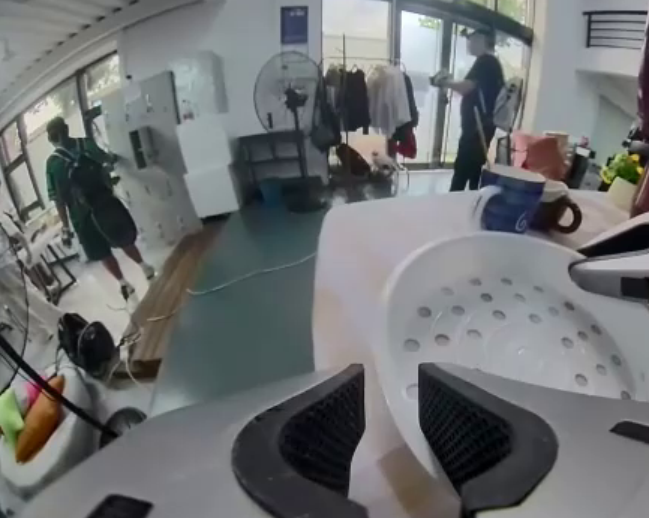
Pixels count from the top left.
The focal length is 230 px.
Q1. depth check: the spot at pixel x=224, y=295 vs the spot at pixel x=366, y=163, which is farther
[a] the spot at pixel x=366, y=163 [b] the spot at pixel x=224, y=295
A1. [a]

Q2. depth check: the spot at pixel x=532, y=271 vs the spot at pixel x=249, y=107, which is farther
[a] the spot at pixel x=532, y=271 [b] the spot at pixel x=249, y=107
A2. [b]

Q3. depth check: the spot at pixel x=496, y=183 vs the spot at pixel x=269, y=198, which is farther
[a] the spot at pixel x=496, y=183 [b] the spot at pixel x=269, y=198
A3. [b]

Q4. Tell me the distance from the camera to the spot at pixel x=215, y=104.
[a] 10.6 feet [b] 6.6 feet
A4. [b]

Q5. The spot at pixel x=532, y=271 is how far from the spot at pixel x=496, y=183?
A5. 0.3 feet

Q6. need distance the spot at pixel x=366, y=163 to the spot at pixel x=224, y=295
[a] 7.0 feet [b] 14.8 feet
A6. [a]

